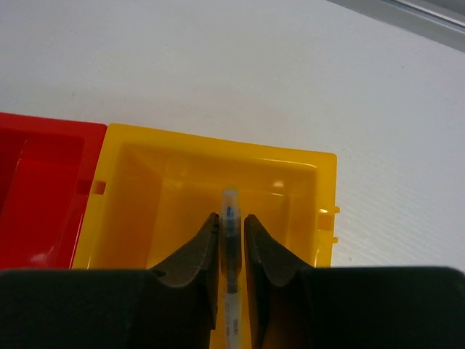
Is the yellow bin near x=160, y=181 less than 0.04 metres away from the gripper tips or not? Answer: Nope.
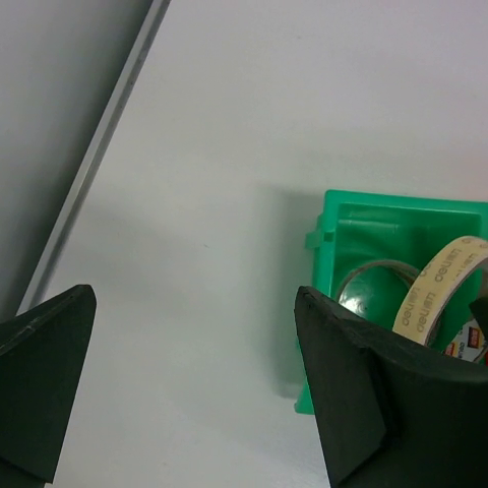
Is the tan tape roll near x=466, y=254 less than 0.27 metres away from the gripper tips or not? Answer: Yep.
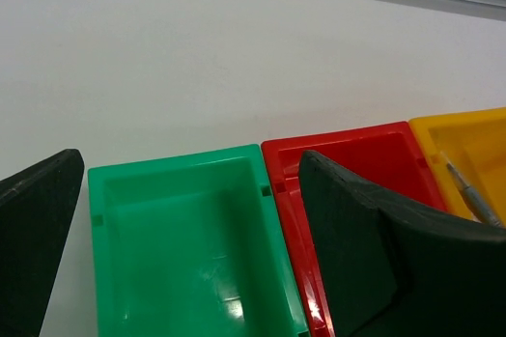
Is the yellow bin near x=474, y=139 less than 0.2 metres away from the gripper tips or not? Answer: Nope.
